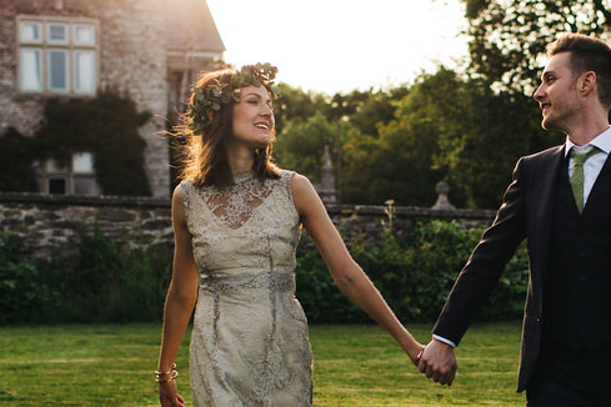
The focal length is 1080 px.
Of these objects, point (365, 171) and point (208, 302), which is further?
point (365, 171)

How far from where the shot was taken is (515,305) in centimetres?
1738

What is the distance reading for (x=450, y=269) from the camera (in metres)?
17.4

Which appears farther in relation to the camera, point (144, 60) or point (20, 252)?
point (144, 60)

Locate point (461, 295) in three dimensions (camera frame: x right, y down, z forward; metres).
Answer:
(0.54, 0.32, 3.72)

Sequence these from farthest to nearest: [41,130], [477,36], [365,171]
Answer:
[365,171]
[477,36]
[41,130]

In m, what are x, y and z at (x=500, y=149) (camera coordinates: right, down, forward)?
(6.54, -1.85, 36.12)

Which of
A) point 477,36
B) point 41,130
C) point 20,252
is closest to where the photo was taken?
point 20,252

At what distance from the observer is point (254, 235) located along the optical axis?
12.8 feet

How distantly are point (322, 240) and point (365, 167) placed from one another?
66.1m

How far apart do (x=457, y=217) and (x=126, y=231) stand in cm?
560

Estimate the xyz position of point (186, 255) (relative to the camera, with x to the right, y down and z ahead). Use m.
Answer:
(-0.43, 0.20, 4.13)

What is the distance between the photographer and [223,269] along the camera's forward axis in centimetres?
390

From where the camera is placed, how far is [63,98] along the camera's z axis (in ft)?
86.7

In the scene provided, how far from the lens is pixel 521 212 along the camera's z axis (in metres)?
3.68

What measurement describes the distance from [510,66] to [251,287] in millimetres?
31856

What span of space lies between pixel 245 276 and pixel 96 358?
27.2ft

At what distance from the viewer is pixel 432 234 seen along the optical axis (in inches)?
716

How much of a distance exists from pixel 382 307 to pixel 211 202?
28.4 inches

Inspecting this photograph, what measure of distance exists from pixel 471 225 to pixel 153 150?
1060 cm

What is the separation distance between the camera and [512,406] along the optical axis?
8.85 m

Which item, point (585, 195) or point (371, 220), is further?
point (371, 220)

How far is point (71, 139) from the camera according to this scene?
2635 cm
